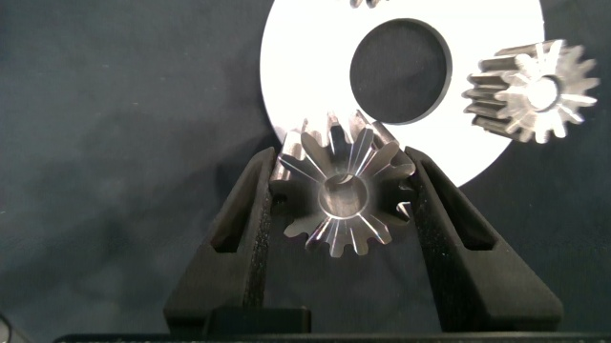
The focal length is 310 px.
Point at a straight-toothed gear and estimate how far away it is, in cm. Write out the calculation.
Location: (529, 96)
Endpoints: (532, 45), (532, 136)
Apparent size = 136 - 45 = 91 px
Actual size ≈ 3.7 cm
Depth = focal length * actual size / apparent size = 310 * 3.7 / 91 = 12.6 cm
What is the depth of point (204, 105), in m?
0.161
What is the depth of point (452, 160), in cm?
16.2
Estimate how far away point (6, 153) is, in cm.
16.9
